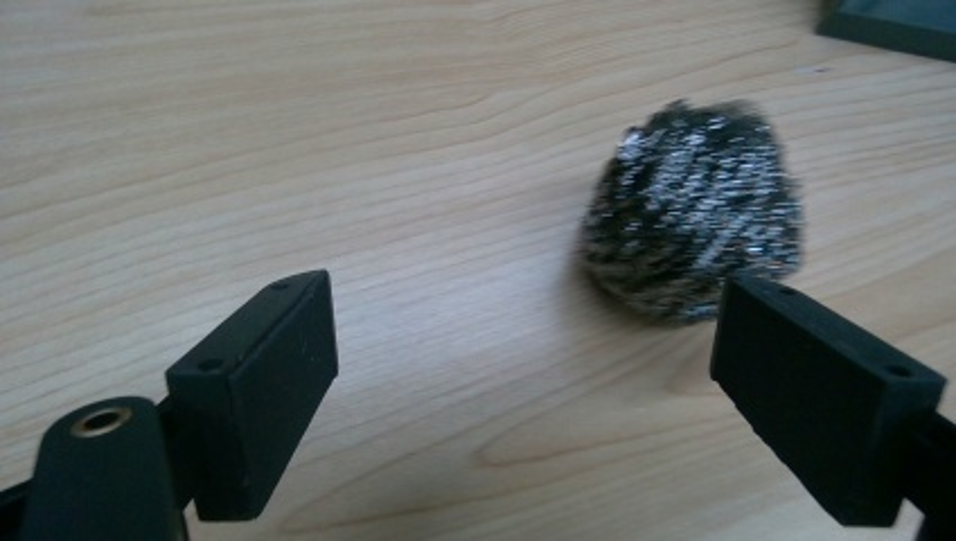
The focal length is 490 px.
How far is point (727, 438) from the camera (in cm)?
13.8
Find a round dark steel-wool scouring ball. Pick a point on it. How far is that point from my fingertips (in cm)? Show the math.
Where the fingertips would meet: at (522, 298), depth ≈ 11.2 cm
Round dark steel-wool scouring ball: at (695, 215), depth ≈ 12.0 cm
Forward = object depth - fingertip depth = 12.0 - 11.2 = 0.8 cm
Right of the fingertips ≈ 4.3 cm
Down from the fingertips ≈ -2.0 cm
Distance = √(forward² + right² + down²) = √(0.8² + 4.3² + (-2.0)²) = 4.8 cm
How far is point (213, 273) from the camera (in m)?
0.155
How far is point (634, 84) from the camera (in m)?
0.209
